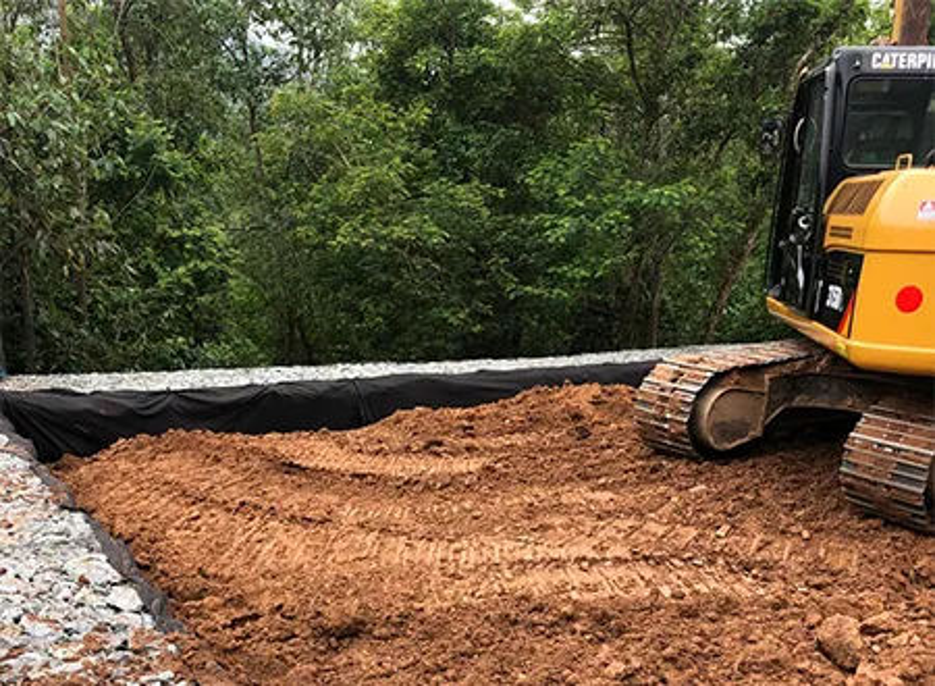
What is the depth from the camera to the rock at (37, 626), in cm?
271.8
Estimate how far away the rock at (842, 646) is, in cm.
302.1
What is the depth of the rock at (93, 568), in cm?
315.8
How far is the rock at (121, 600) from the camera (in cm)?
293.6
